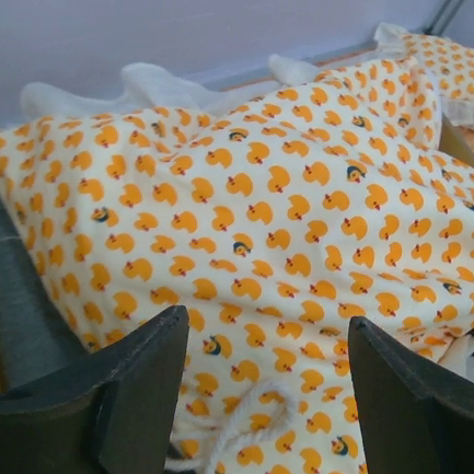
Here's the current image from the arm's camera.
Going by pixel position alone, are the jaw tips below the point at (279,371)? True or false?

false

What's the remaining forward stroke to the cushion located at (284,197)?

12.3 centimeters

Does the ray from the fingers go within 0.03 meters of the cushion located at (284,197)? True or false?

false

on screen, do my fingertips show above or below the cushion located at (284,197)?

below

